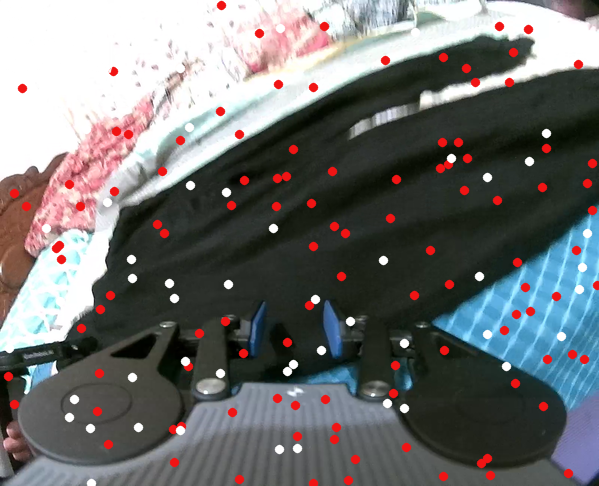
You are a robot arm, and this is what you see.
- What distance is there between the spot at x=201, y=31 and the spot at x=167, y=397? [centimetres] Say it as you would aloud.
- One hundred forty-four centimetres
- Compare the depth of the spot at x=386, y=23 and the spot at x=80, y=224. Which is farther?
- The spot at x=80, y=224
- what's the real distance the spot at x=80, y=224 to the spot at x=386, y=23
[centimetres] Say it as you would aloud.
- One hundred fifteen centimetres
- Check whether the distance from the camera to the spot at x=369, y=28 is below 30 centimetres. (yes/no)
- No
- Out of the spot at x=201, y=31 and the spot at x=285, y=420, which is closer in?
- The spot at x=285, y=420
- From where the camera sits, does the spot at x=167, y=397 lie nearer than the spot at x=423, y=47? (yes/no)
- Yes
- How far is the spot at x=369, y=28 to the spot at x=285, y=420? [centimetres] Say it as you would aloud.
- Seventy-five centimetres
